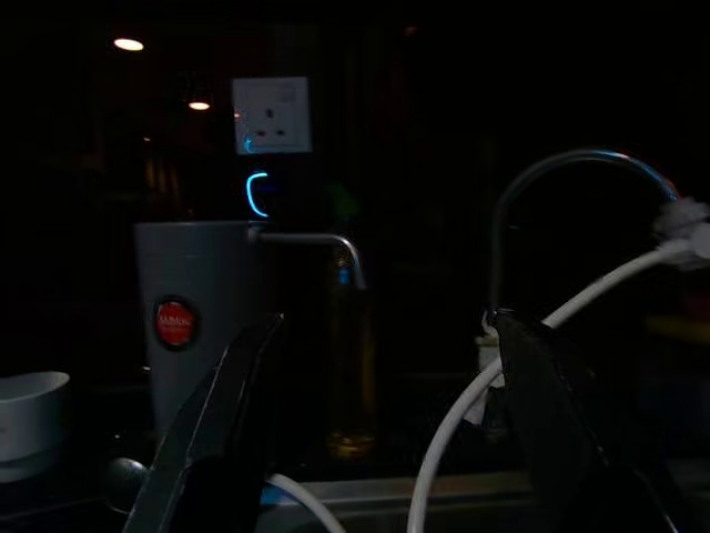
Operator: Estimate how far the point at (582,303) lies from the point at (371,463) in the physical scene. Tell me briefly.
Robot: Estimated: 25.2 cm.
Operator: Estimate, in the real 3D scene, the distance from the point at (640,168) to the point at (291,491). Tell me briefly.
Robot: Somewhere around 42.4 cm.
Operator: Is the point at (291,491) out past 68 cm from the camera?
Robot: No
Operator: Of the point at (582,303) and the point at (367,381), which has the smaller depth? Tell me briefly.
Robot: Looks like the point at (582,303).
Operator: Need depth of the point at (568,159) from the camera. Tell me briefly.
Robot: The point at (568,159) sits about 41.7 cm away.
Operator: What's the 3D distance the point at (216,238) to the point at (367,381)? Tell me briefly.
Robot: I get 20.6 cm.
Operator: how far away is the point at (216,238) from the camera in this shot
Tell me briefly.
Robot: Roughly 36.3 cm from the viewpoint.
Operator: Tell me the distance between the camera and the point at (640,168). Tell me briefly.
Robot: Approximately 39.5 cm.
